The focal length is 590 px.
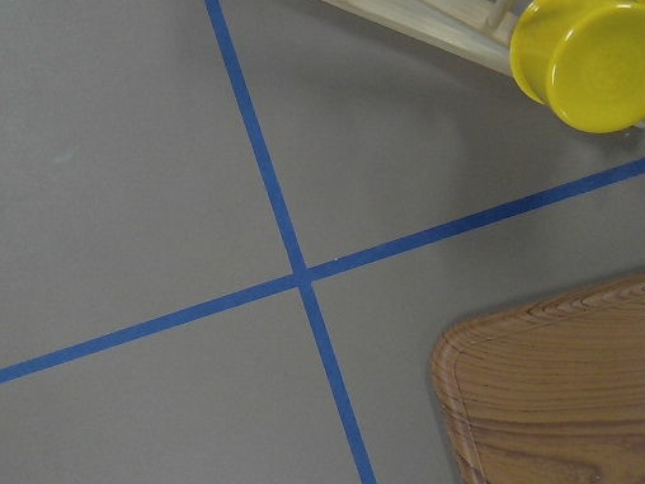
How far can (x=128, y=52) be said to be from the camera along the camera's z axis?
17.17 inches

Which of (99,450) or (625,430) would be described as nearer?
(625,430)

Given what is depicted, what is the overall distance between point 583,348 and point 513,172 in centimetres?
12.6

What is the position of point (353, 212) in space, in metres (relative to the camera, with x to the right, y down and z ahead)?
(0.022, -0.021, 0.420)

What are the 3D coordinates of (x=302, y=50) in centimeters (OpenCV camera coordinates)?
(-1.4, -13.8, 42.5)

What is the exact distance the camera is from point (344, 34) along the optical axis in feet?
1.388

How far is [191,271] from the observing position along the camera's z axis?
1.407 ft

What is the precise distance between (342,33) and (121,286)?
0.801 feet

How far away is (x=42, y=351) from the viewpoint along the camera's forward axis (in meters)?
0.437

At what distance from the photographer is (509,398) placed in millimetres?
395

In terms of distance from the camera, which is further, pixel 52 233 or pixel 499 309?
pixel 52 233

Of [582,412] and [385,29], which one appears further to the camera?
[385,29]

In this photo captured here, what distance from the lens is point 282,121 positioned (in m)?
0.425

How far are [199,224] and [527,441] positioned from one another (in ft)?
0.889

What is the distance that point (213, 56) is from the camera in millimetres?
431

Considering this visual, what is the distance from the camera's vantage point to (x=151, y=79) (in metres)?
0.434

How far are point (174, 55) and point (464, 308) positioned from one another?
0.910 feet

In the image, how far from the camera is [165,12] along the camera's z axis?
434 millimetres

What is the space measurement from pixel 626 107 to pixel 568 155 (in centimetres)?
9.4

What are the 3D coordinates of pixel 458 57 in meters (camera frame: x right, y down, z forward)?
(0.095, -0.128, 0.416)

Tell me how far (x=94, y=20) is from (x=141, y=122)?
0.086 meters
